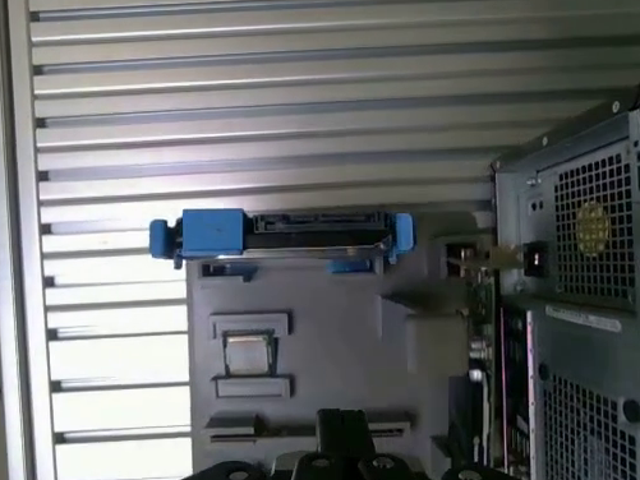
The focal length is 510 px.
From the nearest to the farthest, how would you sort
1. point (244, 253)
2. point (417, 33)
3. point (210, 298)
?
point (244, 253) < point (210, 298) < point (417, 33)

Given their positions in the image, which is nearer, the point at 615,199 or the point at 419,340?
the point at 419,340

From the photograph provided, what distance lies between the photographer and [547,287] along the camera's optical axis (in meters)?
0.329

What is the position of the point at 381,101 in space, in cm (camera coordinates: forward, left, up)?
(38.3, -4.5, 10.3)

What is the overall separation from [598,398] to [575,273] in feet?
0.244

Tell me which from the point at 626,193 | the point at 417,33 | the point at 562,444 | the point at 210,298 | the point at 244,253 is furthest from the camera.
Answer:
the point at 417,33

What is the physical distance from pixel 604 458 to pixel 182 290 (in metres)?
0.283

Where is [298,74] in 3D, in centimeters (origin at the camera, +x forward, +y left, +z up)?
(38.2, 1.6, 12.2)

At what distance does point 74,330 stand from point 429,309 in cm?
26.3

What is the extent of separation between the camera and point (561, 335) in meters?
0.287

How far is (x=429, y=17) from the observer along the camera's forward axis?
0.387 m

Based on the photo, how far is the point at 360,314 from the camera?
36.6 centimetres

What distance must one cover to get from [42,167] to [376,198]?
249 mm

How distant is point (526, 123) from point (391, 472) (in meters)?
0.341

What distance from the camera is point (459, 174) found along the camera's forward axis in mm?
383

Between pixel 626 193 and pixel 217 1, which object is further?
pixel 217 1

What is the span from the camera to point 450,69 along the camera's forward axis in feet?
1.267

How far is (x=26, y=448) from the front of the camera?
358 mm

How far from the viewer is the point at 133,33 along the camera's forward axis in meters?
0.379

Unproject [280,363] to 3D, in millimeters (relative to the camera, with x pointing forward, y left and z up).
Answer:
(363, 29, -90)

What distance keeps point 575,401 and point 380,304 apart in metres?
0.141

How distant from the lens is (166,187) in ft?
1.226

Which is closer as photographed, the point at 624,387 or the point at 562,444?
the point at 624,387
